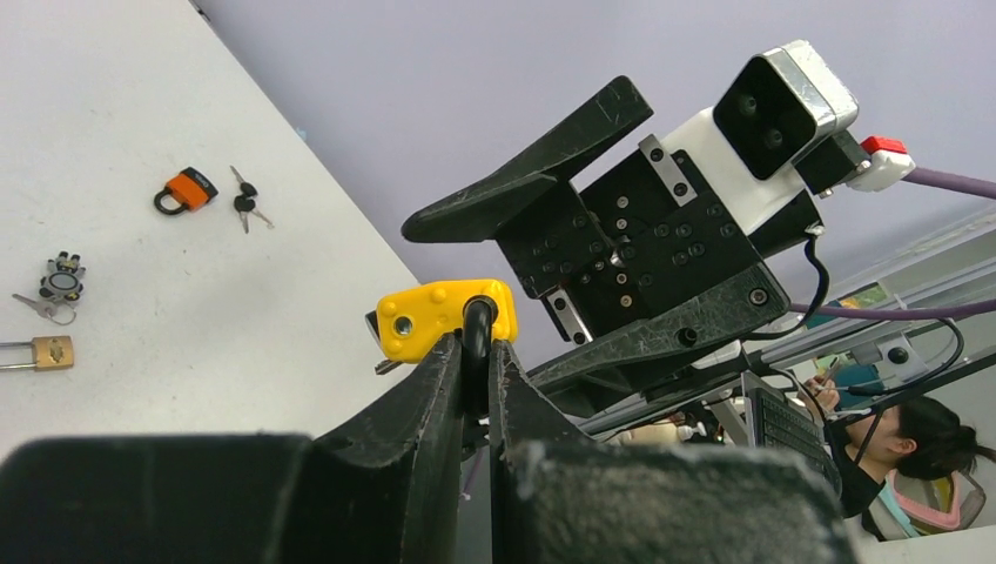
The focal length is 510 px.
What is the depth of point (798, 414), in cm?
83.0
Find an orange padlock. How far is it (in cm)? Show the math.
Pixel: (188, 188)
Edge pixels: (160, 212), (206, 178)
Span in pixels = √((206 − 160)² + (212 − 178)²) = 57 px
Real span ≈ 6.9 cm
Depth = focal length × real span ÷ span in pixels = 510 × 6.9 ÷ 57 = 61.7 cm
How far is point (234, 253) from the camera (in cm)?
65.4
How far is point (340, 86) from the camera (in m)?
0.836
